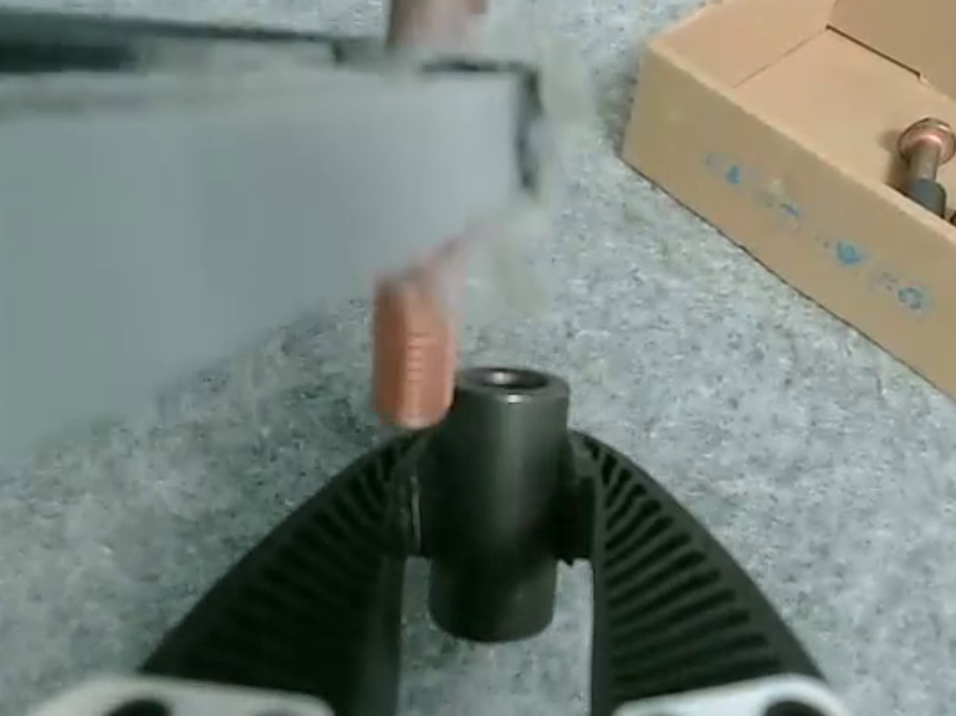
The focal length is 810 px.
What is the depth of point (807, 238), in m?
0.260
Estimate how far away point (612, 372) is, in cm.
24.4
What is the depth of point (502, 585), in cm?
11.5
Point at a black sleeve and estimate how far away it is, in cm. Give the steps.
Position in the image: (489, 496)
Opposite edges: (467, 637), (516, 369)
Size in the image = √((516 - 467)² + (637 - 369)²) = 272 px
Real size ≈ 3.8 cm
Distance = focal length × real size / size in the image = 810 × 3.8 / 272 = 11.3 cm
